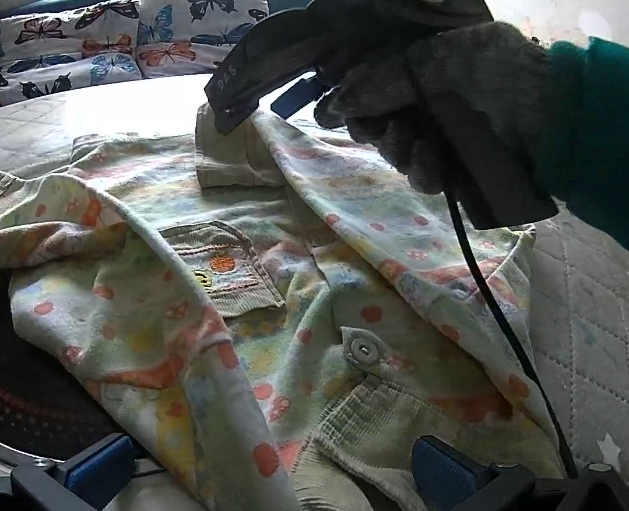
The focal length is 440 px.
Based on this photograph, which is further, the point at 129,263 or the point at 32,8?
the point at 32,8

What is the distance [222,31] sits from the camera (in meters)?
1.635

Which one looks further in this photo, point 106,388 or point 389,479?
point 106,388

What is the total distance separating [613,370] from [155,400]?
0.843ft

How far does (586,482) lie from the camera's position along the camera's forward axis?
0.240 ft

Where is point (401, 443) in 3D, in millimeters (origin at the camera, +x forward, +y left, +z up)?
(149, -34, -69)

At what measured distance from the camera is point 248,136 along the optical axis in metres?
0.305

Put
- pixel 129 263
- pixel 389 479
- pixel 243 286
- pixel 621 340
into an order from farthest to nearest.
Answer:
pixel 621 340 > pixel 243 286 > pixel 129 263 > pixel 389 479

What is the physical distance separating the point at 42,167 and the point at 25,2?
1813mm

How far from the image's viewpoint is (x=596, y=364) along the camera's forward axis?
0.713ft

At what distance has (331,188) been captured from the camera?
10.58 inches

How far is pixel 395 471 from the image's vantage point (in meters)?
0.134

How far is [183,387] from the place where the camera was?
0.469 feet

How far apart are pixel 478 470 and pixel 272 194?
0.227m

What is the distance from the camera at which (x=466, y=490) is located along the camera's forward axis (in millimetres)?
92

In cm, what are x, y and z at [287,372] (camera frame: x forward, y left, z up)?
(15.8, 1.0, -4.4)

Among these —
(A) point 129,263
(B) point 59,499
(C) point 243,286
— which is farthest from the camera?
(C) point 243,286

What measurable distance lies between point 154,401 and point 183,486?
0.034 m

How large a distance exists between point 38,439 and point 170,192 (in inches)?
7.25

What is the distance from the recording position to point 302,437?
0.455 ft

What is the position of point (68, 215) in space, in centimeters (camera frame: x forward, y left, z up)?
(21.5, 13.6, 2.7)

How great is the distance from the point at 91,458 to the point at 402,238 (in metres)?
0.194
